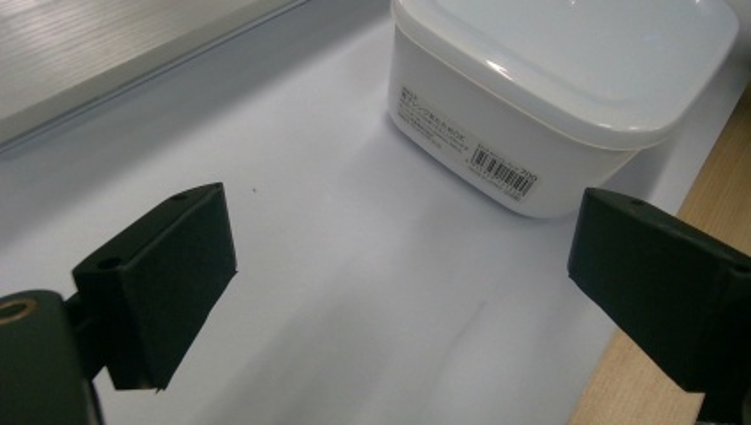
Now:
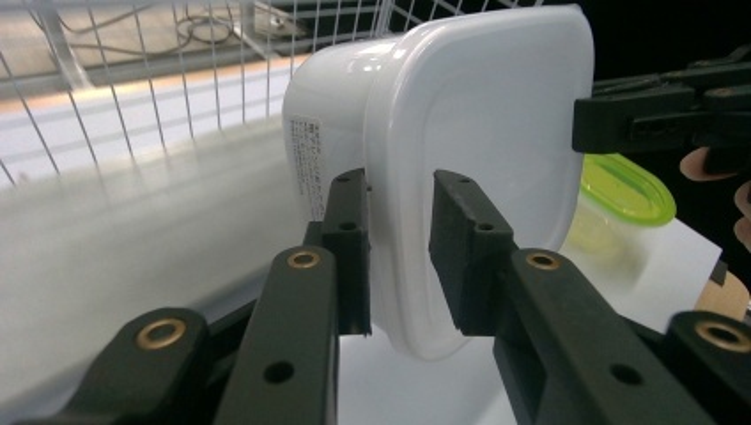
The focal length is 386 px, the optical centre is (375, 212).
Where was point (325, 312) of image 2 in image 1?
on the gripper
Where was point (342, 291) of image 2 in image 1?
on the gripper
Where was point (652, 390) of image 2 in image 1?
on the gripper
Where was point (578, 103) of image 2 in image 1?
moved
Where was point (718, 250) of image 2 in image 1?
out of view
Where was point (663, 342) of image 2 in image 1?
on the gripper
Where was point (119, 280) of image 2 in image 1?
[104, 21]
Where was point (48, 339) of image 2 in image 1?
[39, 72]
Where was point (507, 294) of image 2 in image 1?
on the gripper
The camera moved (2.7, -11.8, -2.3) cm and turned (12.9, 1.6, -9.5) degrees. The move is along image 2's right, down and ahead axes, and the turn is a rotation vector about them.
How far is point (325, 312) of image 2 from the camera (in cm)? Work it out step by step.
In image 1: it moves with the camera, so can't triangulate
Depth by eye: about 5.9 cm
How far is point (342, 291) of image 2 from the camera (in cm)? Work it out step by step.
In image 1: it moves with the camera, so can't triangulate
Depth by eye: about 8.2 cm
